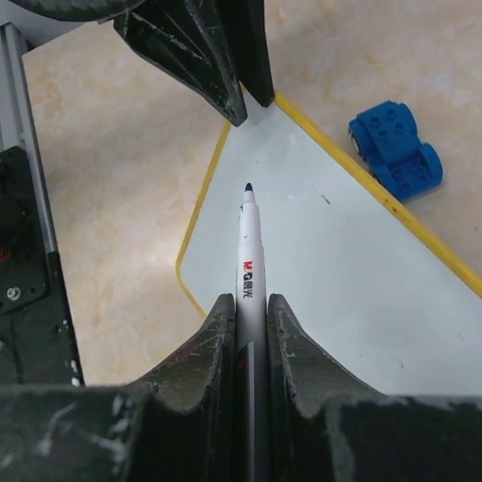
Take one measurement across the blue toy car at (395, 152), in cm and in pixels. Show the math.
Real size ≈ 9.0 cm
Edges: (369, 109), (421, 193)
Size in pixels = √((421 - 369)² + (193 - 109)²) = 99 px
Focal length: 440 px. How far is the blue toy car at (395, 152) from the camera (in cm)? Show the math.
Distance = focal length · real size / size in pixels = 440 · 9.0 / 99 = 40.0 cm
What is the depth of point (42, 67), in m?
0.568
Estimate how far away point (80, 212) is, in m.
0.486
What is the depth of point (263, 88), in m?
0.253
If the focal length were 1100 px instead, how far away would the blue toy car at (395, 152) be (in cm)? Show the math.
Distance = focal length · real size / size in pixels = 1100 · 9.0 / 99 = 100.0 cm
